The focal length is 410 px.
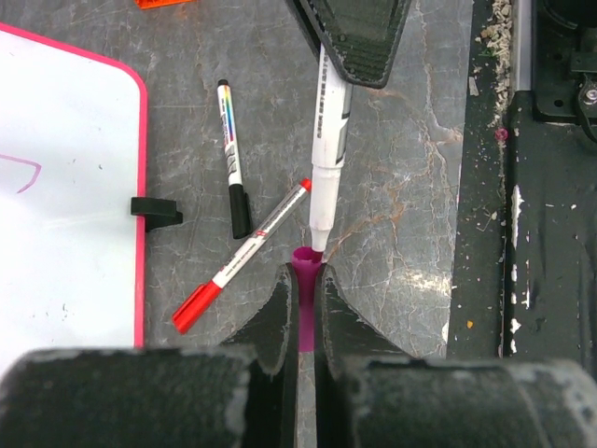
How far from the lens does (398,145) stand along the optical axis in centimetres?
30.2

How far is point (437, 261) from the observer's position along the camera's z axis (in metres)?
0.269

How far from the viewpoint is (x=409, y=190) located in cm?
28.9

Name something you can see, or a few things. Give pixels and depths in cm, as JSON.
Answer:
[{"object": "black-capped marker", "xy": [231, 159], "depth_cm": 31.4}, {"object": "purple marker cap", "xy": [306, 302], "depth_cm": 10.6}, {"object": "red-capped marker", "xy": [240, 257], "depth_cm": 28.9}]

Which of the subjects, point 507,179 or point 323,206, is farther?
point 507,179

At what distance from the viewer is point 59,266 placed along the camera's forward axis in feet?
0.848

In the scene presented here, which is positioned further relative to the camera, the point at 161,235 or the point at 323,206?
the point at 161,235

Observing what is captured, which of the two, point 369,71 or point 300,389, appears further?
point 369,71

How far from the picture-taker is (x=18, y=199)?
0.258m

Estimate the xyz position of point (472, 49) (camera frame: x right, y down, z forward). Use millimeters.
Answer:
(148, -148, 336)

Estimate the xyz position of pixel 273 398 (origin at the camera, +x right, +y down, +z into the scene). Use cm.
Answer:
(-0.3, 1.9, 4.5)

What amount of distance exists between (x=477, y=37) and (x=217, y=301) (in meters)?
0.304

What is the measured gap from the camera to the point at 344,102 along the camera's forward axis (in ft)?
0.370

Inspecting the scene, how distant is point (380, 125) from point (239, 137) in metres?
0.114

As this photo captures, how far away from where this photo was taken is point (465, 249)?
284 mm

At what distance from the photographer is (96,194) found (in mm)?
286

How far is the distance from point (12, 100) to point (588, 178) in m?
0.390
